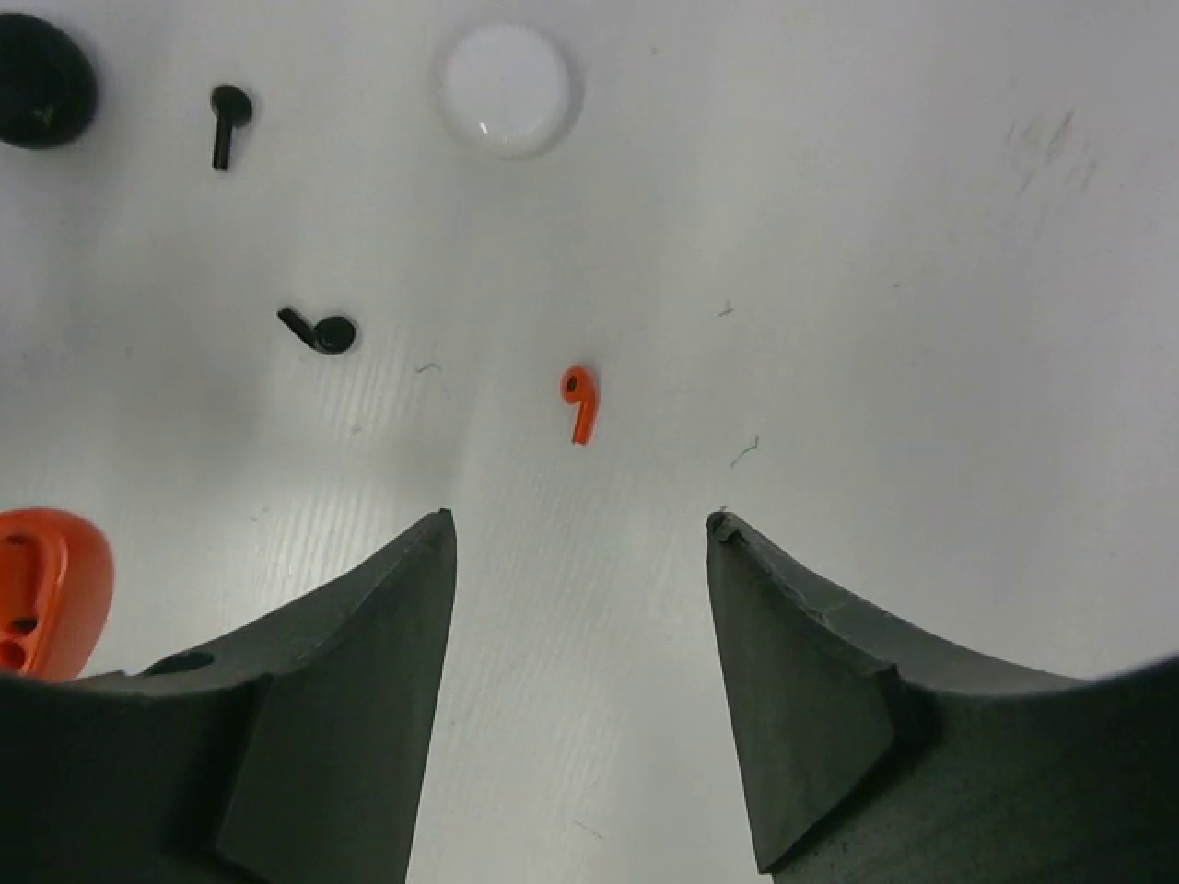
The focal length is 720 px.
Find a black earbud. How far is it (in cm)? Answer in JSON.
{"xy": [334, 336], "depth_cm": 28.7}
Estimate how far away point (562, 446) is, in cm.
29.9
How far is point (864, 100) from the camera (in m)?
0.290
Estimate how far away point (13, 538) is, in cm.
13.8
